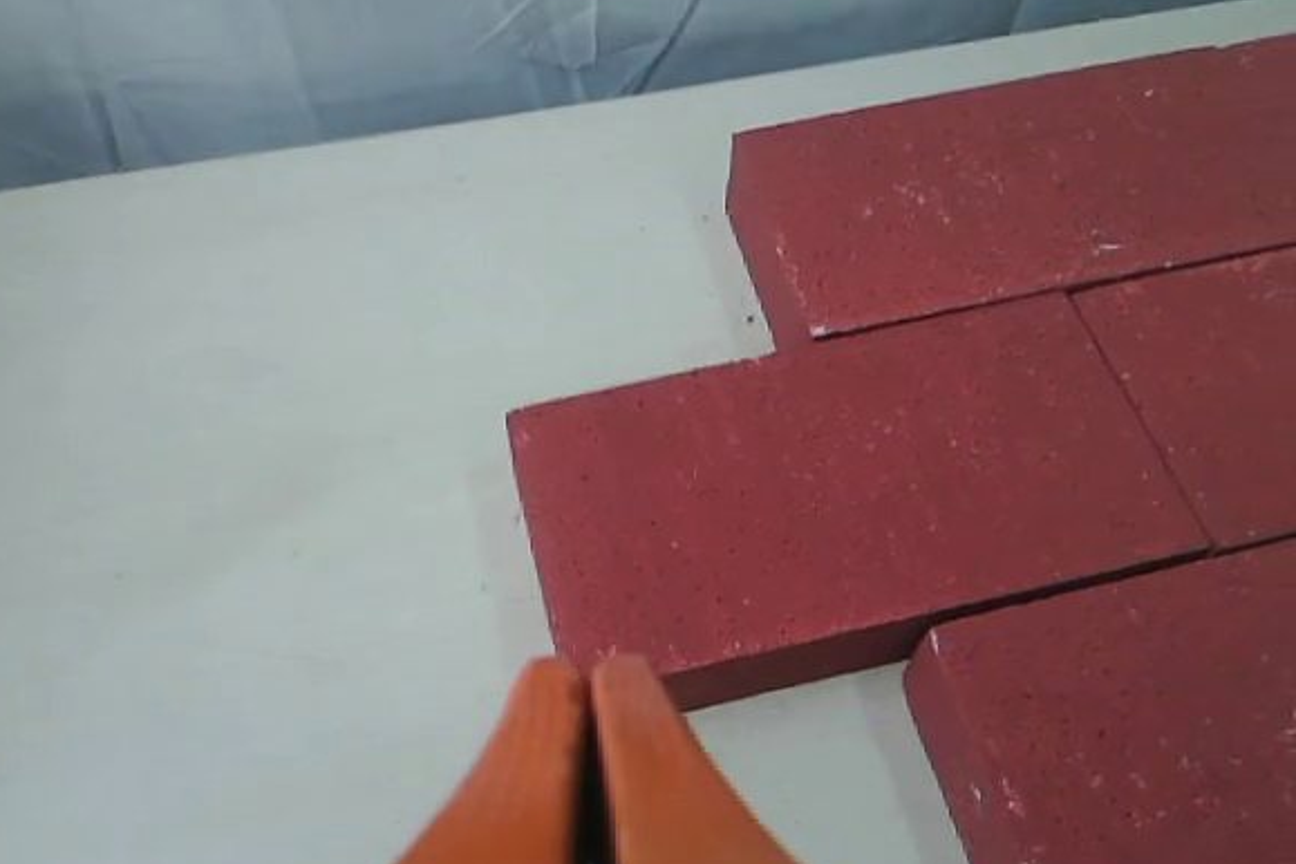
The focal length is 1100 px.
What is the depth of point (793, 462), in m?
0.420
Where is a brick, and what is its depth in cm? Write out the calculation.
Location: (762, 524)
Edges: (540, 573), (1147, 440)
Size in pixels = √((1147 - 540)² + (573 - 440)²) = 621 px
Real size ≈ 23.5 cm
Distance = focal length · real size / size in pixels = 1100 · 23.5 / 621 = 41.6 cm
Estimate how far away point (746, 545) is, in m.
0.403
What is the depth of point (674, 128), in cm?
58.2
